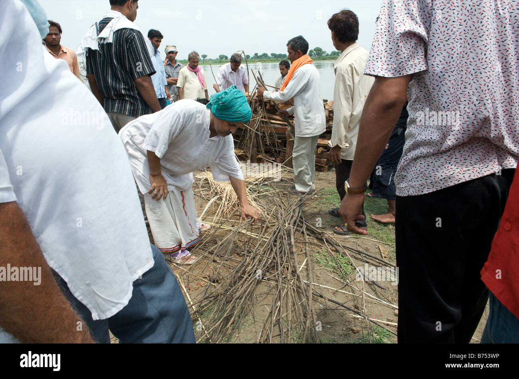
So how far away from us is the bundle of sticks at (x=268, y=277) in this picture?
2.41 metres, roughly.

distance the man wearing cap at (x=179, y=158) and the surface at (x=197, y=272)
That's roughly 0.79 metres.

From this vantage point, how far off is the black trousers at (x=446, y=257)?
Roughly 1.30 metres.

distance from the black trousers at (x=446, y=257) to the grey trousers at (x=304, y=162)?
It's about 2.46 metres.

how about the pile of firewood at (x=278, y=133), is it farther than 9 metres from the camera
No

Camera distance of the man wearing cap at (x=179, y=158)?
Estimated at 2.44 metres.

